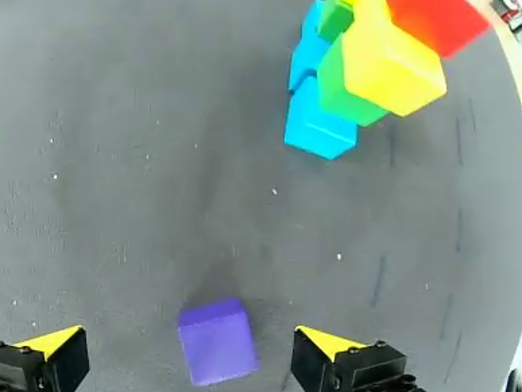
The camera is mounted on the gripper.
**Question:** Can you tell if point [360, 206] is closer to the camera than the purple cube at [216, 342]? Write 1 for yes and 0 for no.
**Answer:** 0

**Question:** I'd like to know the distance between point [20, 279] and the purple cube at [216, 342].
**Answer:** 119 mm

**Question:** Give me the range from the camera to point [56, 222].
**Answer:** 125 mm

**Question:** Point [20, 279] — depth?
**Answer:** 114 mm

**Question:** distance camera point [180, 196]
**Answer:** 143 mm

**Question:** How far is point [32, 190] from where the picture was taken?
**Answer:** 124 mm

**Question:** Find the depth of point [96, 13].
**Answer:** 151 mm

